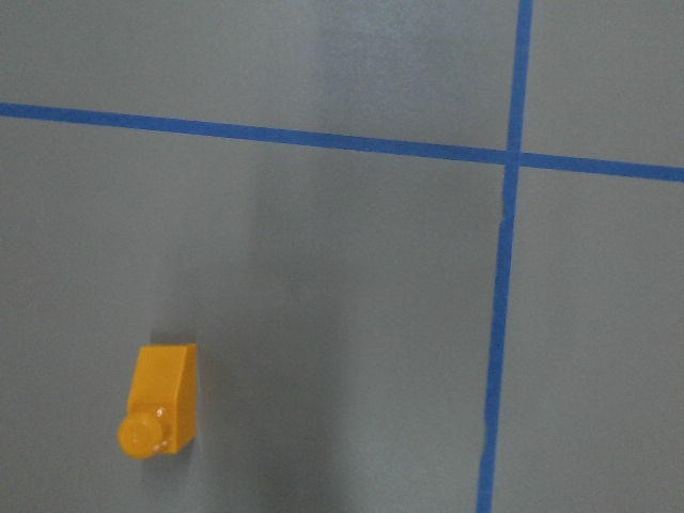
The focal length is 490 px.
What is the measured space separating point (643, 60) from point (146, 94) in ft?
1.163

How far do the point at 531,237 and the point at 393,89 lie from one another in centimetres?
14.2

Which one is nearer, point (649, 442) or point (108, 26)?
point (649, 442)

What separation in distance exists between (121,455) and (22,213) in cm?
18.5

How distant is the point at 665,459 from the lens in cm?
32.8

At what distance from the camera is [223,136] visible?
352mm

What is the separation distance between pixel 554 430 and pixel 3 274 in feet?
1.303

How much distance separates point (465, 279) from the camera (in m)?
0.340

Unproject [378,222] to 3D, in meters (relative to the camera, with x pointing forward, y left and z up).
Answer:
(0.345, -0.025, 0.022)

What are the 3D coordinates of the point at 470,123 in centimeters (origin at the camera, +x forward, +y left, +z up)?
(34.8, -9.0, 9.3)

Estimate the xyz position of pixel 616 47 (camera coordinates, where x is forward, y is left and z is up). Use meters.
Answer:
(0.349, -0.193, 0.147)

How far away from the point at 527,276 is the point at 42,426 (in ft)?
1.153

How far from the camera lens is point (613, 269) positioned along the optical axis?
13.30 inches

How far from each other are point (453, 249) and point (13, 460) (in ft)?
1.110

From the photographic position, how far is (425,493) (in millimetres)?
331

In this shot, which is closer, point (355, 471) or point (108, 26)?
point (355, 471)

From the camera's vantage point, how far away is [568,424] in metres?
0.332

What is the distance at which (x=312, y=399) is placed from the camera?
1.108ft

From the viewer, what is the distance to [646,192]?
1.119ft

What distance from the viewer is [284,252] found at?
1.133 feet
